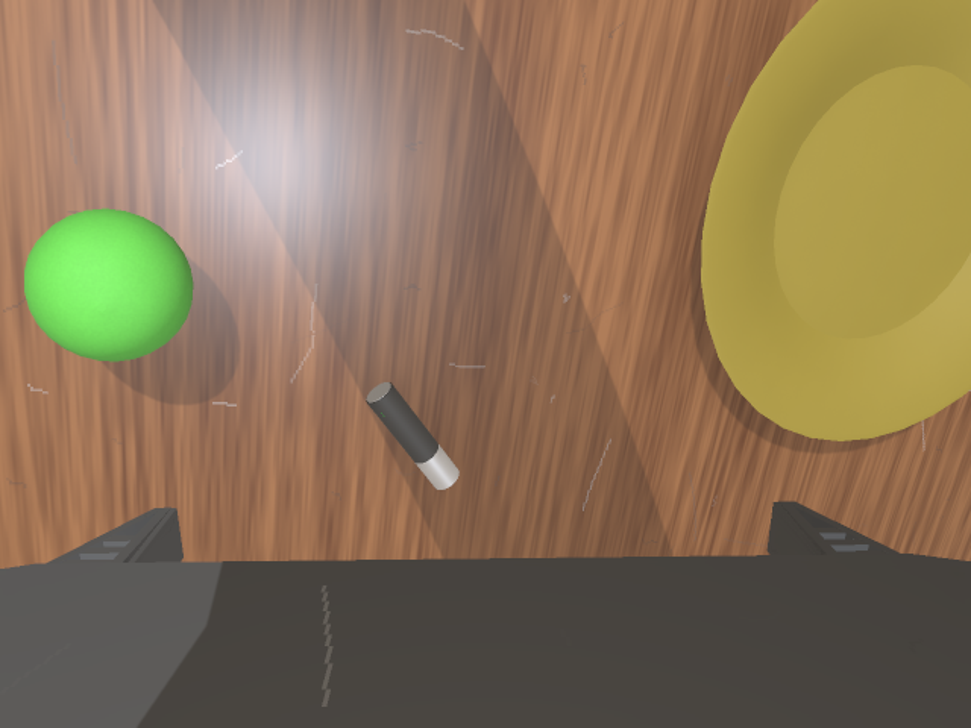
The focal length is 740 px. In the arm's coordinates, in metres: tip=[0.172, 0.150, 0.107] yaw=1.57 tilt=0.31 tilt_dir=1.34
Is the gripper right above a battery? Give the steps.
Battery: pixel (413, 436)
Where the gripper would land: (358, 318)
Error right in the image ≈ 0.014 m
Error up in the image ≈ -0.040 m
Image right, in the arm's axes = (cos(yaw), sin(yaw)) = (cos(1.57), sin(1.57)) = (0.001, 1.000)
Image up, in the arm's axes = (-sin(yaw), cos(yaw)) = (-1.000, 0.001)
Move = error right * image right + error up * image up = 0.014 * (0.001, 1.000) + (-0.040) * (-1.000, 0.001) = (0.040, 0.014) m
Target = tip + move = (0.172, 0.150) + (0.040, 0.014) = (0.212, 0.164) m
Length of the move = sqrt(0.040^2 + 0.014^2) = 0.042 m
Lined up (within 0.02 m)? 0.042 >= 0.02, so no
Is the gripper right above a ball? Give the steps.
Ball: pixel (108, 285)
Where the gripper would land: (358, 318)
Error right in the image ≈ -0.065 m
Error up in the image ≈ 0.027 m
Image right, in the arm's axes = (cos(yaw), sin(yaw)) = (cos(1.57), sin(1.57)) = (0.001, 1.000)
Image up, in the arm's axes = (-sin(yaw), cos(yaw)) = (-1.000, 0.001)
Move = error right * image right + error up * image up = -0.065 * (0.001, 1.000) + 0.027 * (-1.000, 0.001) = (-0.027, -0.065) m
Target = tip + move = (0.172, 0.150) + (-0.027, -0.065) = (0.145, 0.085) m
Length of the move = sqrt((-0.027)^2 + (-0.065)^2) = 0.070 m
Lined up (within 0.02 m)? 0.070 >= 0.02, so no
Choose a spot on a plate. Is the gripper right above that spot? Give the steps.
Plate: pixel (848, 222)
Where the gripper would land: (358, 318)
Error right in the image ≈ 0.189 m
Error up in the image ≈ 0.020 m
Image right, in the arm's axes = (cos(yaw), sin(yaw)) = (cos(1.57), sin(1.57)) = (0.001, 1.000)
Image up, in the arm's axes = (-sin(yaw), cos(yaw)) = (-1.000, 0.001)
Move = error right * image right + error up * image up = 0.189 * (0.001, 1.000) + 0.020 * (-1.000, 0.001) = (-0.020, 0.189) m
Target = tip + move = (0.172, 0.150) + (-0.020, 0.189) = (0.152, 0.339) m
Length of the move = sqrt((-0.020)^2 + 0.189^2) = 0.190 m
Lined up (within 0.02 m)? 0.190 >= 0.02, so no
